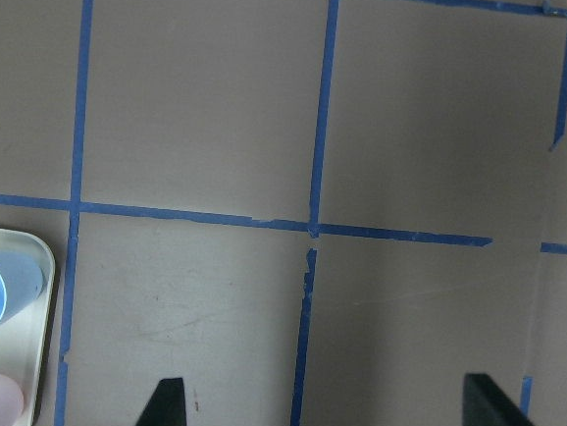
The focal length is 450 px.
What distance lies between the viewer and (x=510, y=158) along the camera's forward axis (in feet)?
1.53

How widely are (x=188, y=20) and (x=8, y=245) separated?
286mm

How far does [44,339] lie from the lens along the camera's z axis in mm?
456

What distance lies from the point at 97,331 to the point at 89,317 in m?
0.02

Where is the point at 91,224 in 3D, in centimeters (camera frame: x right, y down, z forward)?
(-19.2, 1.1, 45.7)

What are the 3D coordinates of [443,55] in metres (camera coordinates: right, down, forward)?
(0.162, -0.159, 0.461)

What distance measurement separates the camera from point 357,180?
0.46 meters

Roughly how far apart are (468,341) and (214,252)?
27.9 cm

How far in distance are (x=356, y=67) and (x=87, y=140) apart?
0.911 feet

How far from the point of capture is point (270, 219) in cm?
46.1

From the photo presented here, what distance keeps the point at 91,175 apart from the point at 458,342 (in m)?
0.41

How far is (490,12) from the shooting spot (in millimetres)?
460

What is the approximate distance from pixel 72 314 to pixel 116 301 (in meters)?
0.05

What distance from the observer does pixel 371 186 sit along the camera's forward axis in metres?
0.46

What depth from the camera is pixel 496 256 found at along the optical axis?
469 mm

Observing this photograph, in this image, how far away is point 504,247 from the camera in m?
0.47

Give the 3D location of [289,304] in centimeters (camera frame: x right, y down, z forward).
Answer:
(0.7, 9.4, 46.5)

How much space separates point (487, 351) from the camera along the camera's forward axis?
1.548 ft
